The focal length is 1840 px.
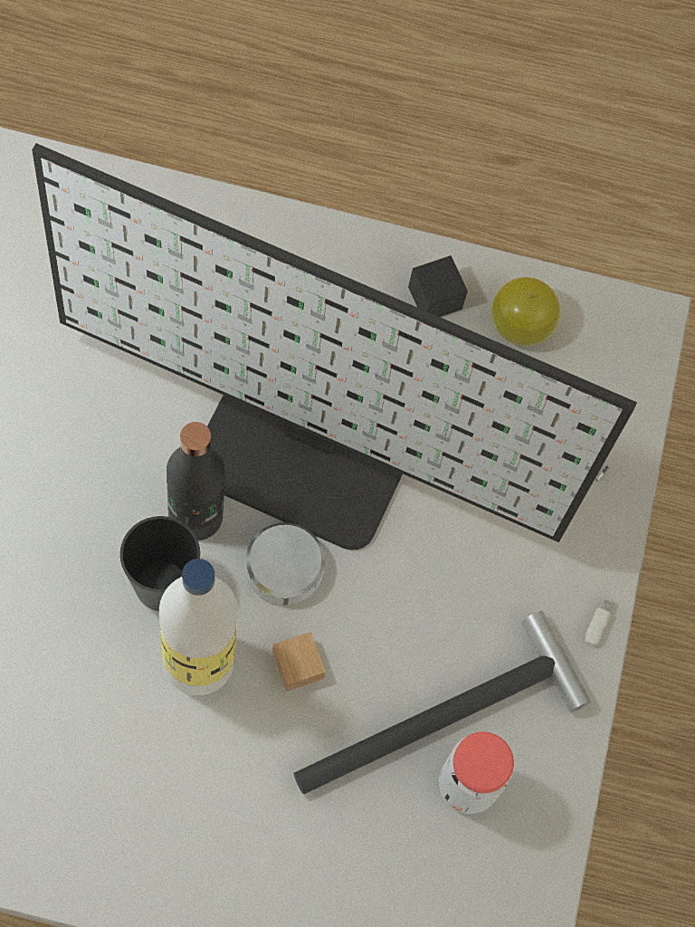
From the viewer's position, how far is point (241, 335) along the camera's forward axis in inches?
72.38

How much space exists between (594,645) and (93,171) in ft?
2.466

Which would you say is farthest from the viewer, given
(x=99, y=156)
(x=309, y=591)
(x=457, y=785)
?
(x=99, y=156)

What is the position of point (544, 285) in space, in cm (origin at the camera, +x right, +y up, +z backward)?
(22.2, 20.1, -208.2)

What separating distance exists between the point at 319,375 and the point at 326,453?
219 millimetres

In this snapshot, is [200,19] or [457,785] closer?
[457,785]

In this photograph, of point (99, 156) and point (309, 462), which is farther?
point (99, 156)

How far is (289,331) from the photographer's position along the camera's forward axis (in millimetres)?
1784

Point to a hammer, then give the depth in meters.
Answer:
(459,707), 1.938 meters

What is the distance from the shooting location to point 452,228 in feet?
9.836

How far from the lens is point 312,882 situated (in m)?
1.887

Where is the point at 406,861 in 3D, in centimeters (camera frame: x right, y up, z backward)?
(6.1, -41.0, -190.1)

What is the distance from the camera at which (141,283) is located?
1830 mm

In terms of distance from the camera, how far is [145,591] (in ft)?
6.182

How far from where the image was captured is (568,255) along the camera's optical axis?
2.996 m

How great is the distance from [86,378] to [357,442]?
33.2 cm

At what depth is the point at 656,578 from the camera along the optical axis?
2806mm

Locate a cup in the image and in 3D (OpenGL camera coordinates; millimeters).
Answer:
(157,556), at (-205, -100, -1980)

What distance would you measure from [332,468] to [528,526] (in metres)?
0.233
